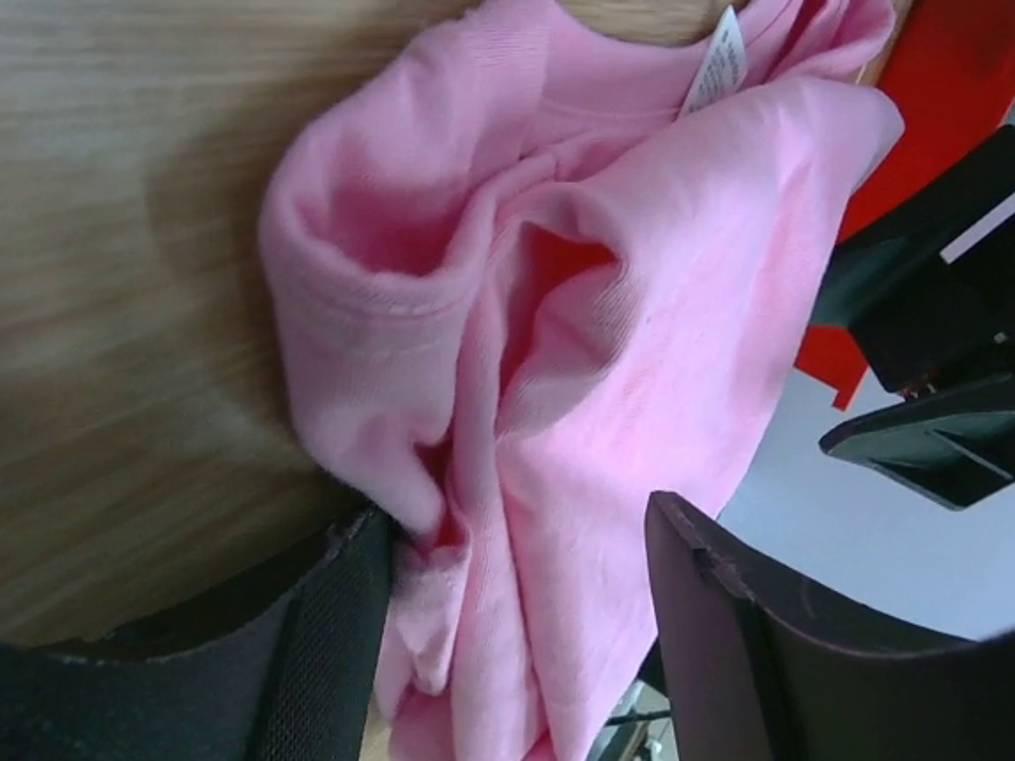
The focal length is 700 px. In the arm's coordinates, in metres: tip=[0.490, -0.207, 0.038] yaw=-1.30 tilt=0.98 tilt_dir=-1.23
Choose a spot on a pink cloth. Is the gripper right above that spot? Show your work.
Pink cloth: at (543, 284)
Where the gripper would land: (523, 488)
Gap right in the image ≈ 0.015 m
Gap up in the image ≈ 0.043 m
Image right, in the arm's axes = (cos(yaw), sin(yaw)) = (cos(-1.30), sin(-1.30)) = (0.267, -0.964)
Image up, in the arm's axes = (-sin(yaw), cos(yaw)) = (0.964, 0.267)
Move = gap right × image right + gap up × image up = 0.015 × (0.267, -0.964) + 0.043 × (0.964, 0.267) = (0.045, -0.003) m
Target = tip + move = (0.490, -0.207) + (0.045, -0.003) = (0.535, -0.210) m
Length of the move = √(0.045² + (-0.003)²) = 0.045 m
Lined up (within 0.02 m)? 0.045 ≥ 0.02, so no
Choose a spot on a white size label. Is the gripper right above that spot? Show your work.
White size label: at (720, 76)
Where the gripper would land: (523, 488)
Gap right in the image ≈ 0.120 m
Gap up in the image ≈ 0.044 m
Image right, in the arm's axes = (cos(yaw), sin(yaw)) = (cos(-1.30), sin(-1.30)) = (0.267, -0.964)
Image up, in the arm's axes = (-sin(yaw), cos(yaw)) = (0.964, 0.267)
Move = gap right × image right + gap up × image up = 0.120 × (0.267, -0.964) + 0.044 × (0.964, 0.267) = (0.074, -0.104) m
Target = tip + move = (0.490, -0.207) + (0.074, -0.104) = (0.564, -0.311) m
Length of the move = √(0.074² + (-0.104)²) = 0.128 m
Lined up (within 0.02 m)? 0.128 ≥ 0.02, so no
